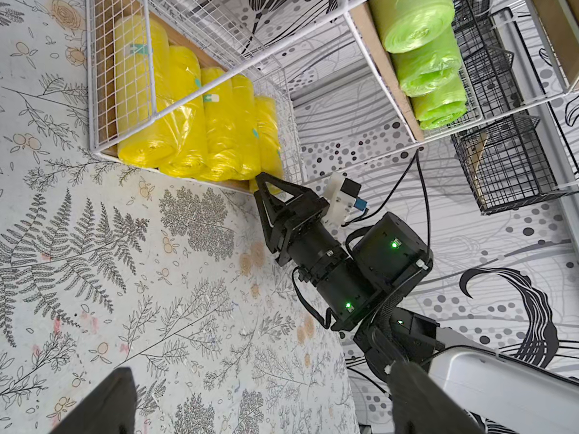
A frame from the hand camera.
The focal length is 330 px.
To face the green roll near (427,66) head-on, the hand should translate 131 millimeters right and 55 millimeters up.
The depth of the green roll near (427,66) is 257 millimeters.
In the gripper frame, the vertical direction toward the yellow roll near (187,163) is down.
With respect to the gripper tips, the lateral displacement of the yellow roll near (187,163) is 75 millimeters left.
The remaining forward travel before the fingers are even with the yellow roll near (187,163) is 255 millimeters.
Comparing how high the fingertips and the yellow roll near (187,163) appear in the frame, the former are lower.
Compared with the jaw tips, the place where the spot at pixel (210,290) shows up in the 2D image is higher.
